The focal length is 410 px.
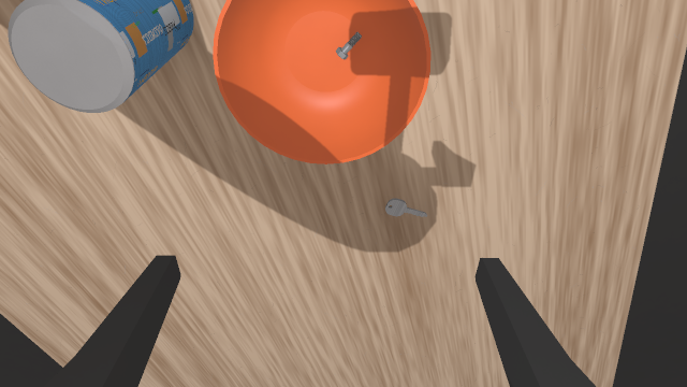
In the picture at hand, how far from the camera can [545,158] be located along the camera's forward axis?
1.324 ft

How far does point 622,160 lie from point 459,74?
192mm

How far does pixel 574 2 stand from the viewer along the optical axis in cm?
32.1

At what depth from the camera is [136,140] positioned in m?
0.40

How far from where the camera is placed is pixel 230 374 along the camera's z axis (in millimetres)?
630

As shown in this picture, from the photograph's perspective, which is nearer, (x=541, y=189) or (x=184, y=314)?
(x=541, y=189)

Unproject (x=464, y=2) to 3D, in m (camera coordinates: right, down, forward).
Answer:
(0.094, -0.148, 0.322)

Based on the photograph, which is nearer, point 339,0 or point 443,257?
point 339,0

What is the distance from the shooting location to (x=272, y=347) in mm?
589

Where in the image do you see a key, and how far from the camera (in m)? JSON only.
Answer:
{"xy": [402, 209], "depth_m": 0.438}

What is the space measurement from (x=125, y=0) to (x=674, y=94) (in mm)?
438

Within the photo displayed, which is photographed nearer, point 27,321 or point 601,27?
point 601,27

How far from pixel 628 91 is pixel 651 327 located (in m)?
1.85

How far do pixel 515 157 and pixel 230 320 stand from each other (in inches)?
16.11

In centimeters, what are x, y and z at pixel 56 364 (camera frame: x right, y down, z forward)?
(-135.0, 80.5, 194.4)

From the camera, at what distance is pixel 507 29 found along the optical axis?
1.094 feet

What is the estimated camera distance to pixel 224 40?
301 mm

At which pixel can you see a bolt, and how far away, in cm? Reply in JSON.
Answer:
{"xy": [348, 46], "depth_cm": 33.1}

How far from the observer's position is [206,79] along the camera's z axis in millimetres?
359

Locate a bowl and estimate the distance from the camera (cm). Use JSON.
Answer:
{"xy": [319, 87], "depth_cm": 35.9}

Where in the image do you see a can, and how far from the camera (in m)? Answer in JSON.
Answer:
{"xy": [96, 46], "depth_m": 0.224}
